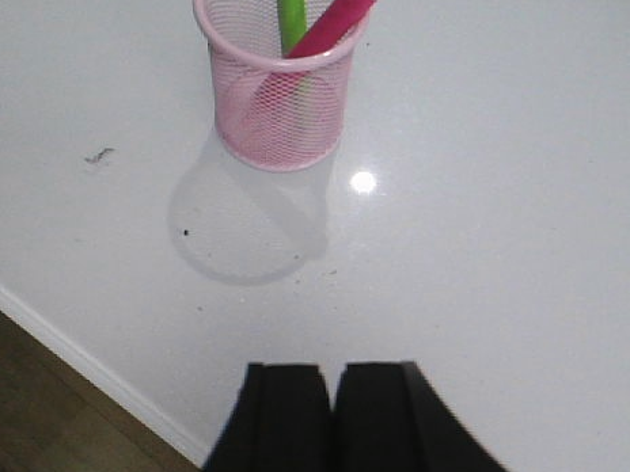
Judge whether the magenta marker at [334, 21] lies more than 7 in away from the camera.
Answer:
Yes
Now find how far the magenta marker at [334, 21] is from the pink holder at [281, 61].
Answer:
1.4 in
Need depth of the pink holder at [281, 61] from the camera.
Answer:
12.7 in
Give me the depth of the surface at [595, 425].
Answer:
13.7 in
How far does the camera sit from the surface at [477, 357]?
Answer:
14.3 in
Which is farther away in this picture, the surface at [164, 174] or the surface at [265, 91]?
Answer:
The surface at [164, 174]
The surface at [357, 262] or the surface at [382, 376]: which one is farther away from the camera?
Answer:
The surface at [357, 262]
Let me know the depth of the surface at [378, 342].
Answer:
14.3 in
